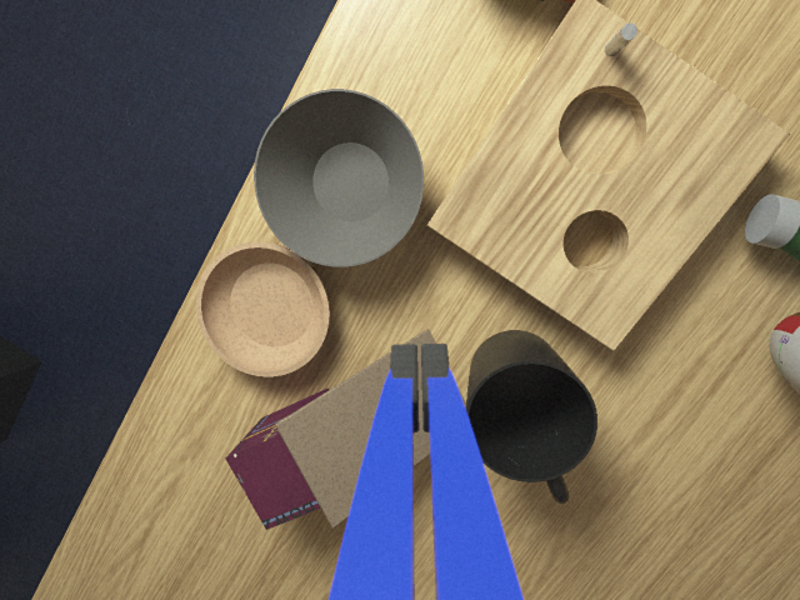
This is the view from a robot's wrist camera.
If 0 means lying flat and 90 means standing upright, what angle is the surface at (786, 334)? ~79 degrees.
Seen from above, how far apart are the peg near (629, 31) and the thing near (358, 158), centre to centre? ~6.9 inches.
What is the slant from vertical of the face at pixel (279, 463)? ~90 degrees.
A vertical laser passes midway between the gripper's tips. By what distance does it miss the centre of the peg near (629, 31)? ~6.2 inches.
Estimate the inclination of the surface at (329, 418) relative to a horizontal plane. ~36 degrees.
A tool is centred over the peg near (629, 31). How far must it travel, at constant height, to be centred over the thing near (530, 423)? ~8.3 inches.
